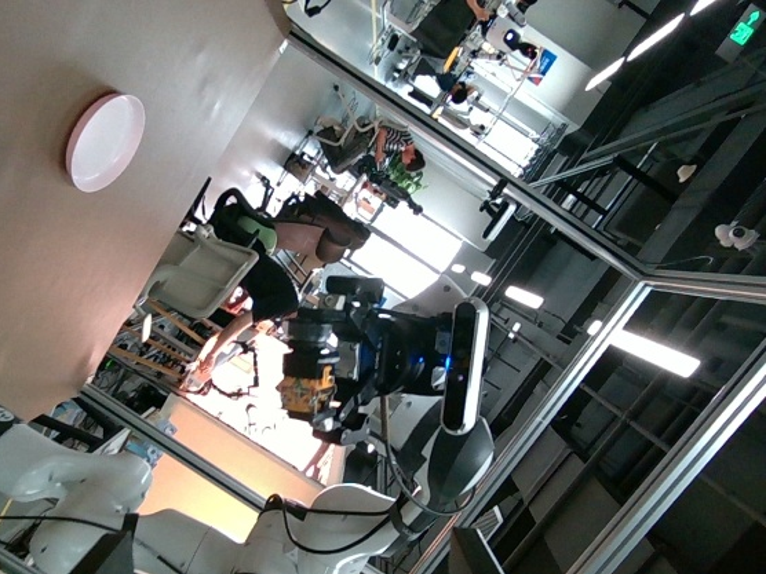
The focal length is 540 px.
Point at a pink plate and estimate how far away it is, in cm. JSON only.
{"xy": [106, 142], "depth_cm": 90.1}
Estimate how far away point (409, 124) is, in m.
1.404
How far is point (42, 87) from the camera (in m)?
0.715
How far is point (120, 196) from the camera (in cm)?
108.6
